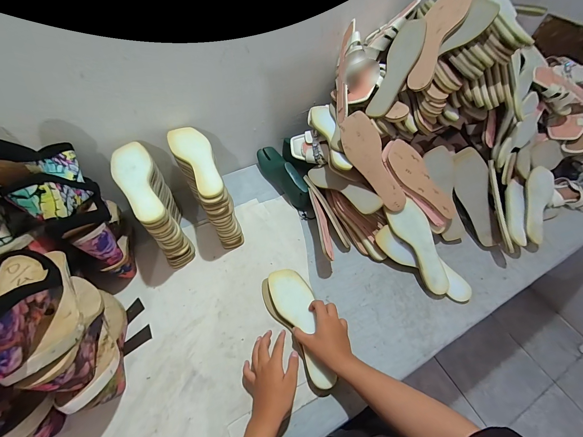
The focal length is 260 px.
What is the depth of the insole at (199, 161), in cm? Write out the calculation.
Endpoints: (177, 128), (221, 193)
Actual span ≈ 17.5 cm
Span in pixels = √((221 − 177)² + (193 − 128)²) = 78 px
Distance = focal length × actual span ÷ span in pixels = 260 × 17.5 ÷ 78 = 58.3 cm
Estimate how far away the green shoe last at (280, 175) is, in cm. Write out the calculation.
Endpoints: (257, 152), (310, 206)
Actual span ≈ 22.6 cm
Span in pixels = √((310 − 257)² + (206 − 152)²) = 76 px
Distance = focal length × actual span ÷ span in pixels = 260 × 22.6 ÷ 76 = 77.3 cm
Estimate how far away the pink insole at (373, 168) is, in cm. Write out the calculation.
Endpoints: (352, 113), (394, 212)
Actual span ≈ 25.4 cm
Span in pixels = √((394 − 352)² + (212 − 113)²) = 108 px
Distance = focal length × actual span ÷ span in pixels = 260 × 25.4 ÷ 108 = 61.1 cm
